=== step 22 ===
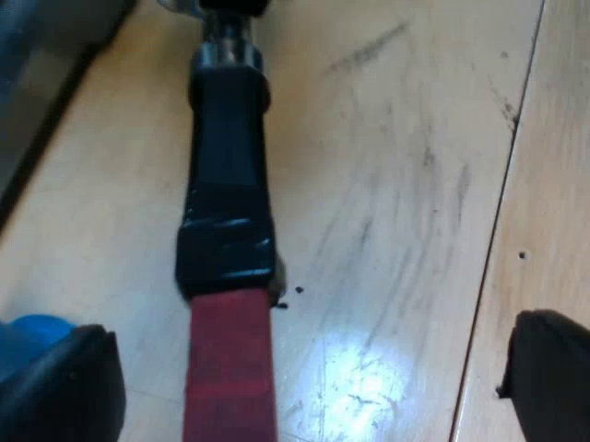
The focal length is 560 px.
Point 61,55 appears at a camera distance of 0.301 m.
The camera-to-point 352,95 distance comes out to 0.331 m.
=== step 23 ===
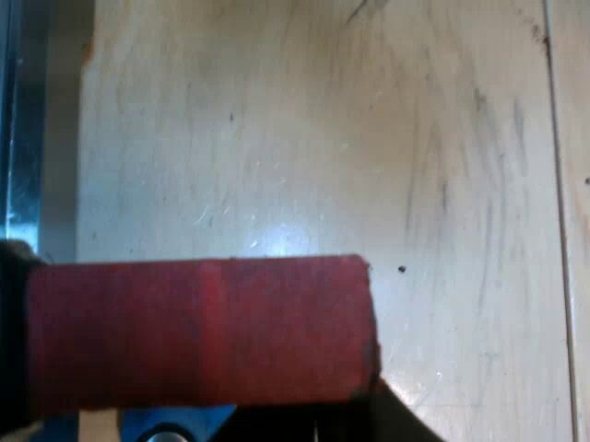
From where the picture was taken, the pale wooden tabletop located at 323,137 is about 0.290 m away.
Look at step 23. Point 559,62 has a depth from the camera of 0.315 m.
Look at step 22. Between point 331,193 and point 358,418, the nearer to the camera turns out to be point 358,418.
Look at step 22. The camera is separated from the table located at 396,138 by 0.319 m.
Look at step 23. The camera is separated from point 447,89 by 0.303 m.
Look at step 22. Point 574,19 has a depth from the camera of 0.351 m.
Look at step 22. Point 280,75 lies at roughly 0.336 m from the camera.
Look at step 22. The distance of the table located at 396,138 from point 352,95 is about 0.039 m.
